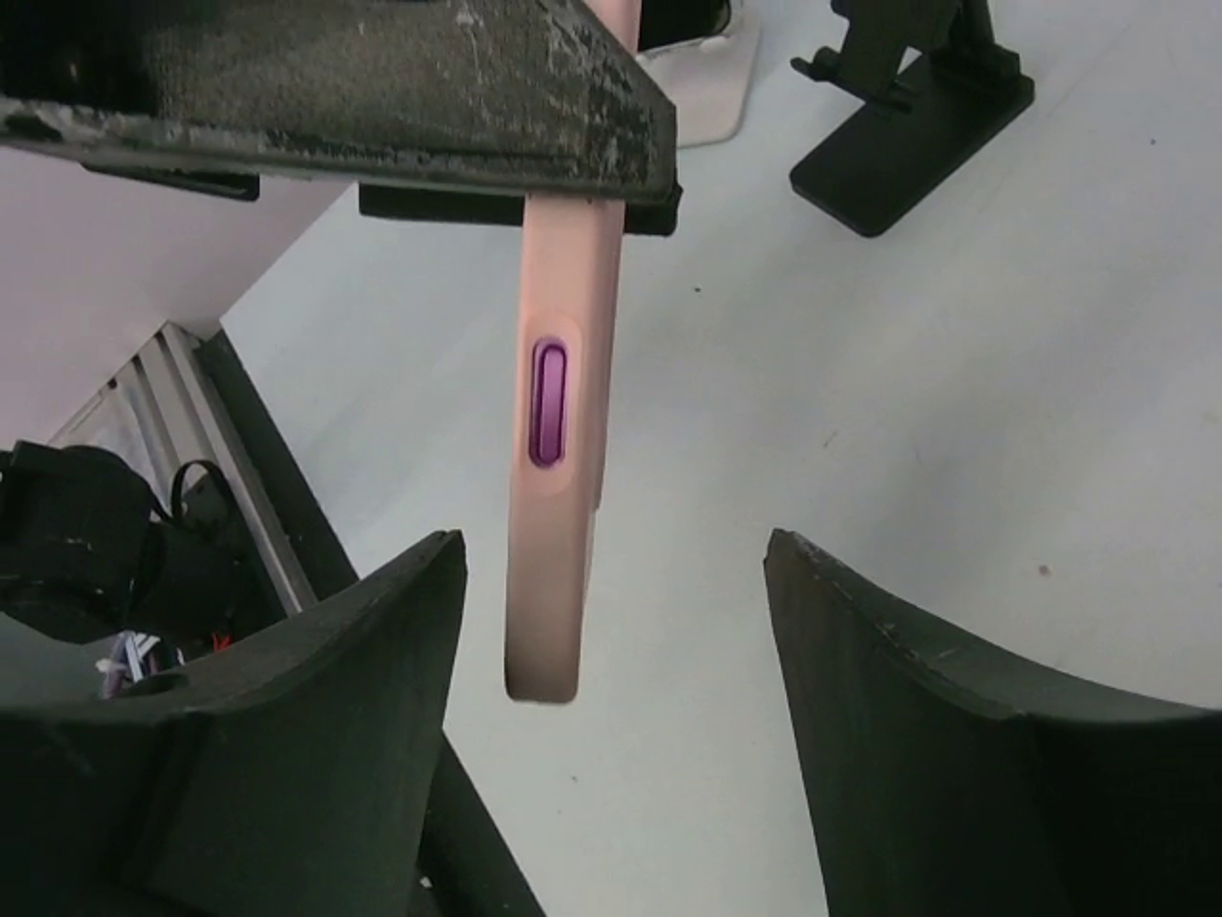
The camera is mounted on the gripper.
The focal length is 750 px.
How far does the phone seen at (564, 478) extend at its longest? (Unit: mm) No need to be exact. Number only.
=> 76
To grasp the phone seen at (564, 478), what opening width is needed? (Unit: mm) No need to be exact. Number only.
=> 14
Which is farther from the spot the photo was taken from, the stand seen at (907, 106) or the phone seen at (564, 478)?
=> stand
